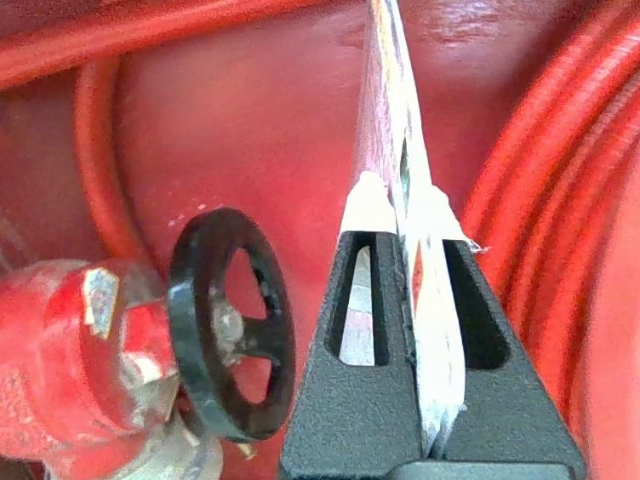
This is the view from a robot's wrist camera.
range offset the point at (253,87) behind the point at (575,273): 9cm.
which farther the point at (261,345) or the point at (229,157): The point at (229,157).
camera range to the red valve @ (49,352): 25cm.
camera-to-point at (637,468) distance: 22cm.
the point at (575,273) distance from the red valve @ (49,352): 23cm.
